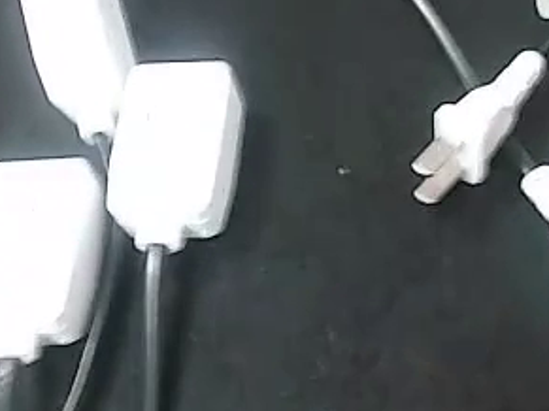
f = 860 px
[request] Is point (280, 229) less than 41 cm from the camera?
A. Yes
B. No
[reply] A
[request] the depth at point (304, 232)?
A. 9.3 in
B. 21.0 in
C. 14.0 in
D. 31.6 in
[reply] A
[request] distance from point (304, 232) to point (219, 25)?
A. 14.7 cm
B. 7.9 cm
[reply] B
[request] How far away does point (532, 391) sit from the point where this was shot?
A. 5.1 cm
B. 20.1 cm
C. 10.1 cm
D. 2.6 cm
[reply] B
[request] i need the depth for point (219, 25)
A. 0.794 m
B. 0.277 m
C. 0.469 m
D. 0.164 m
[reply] B
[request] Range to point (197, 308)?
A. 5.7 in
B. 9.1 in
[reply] B
